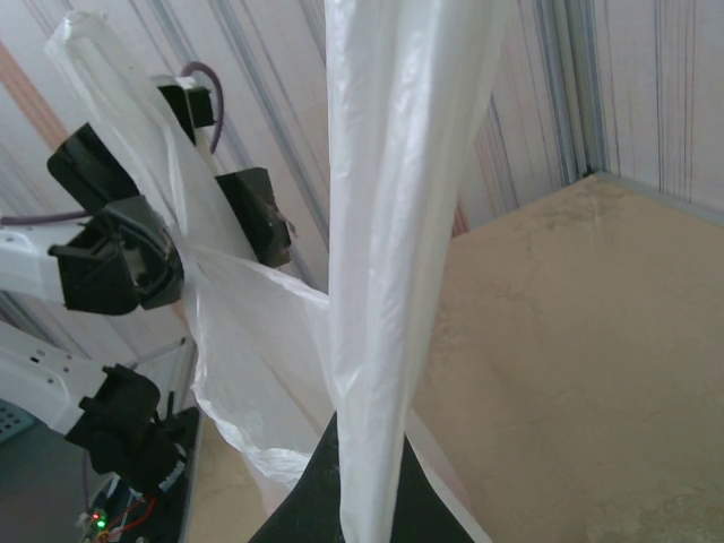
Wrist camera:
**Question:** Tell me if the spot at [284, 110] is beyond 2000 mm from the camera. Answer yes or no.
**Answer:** no

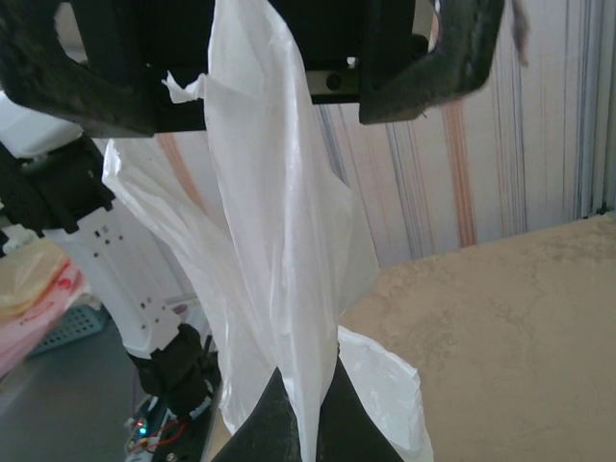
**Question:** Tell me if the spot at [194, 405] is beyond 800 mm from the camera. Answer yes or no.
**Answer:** no

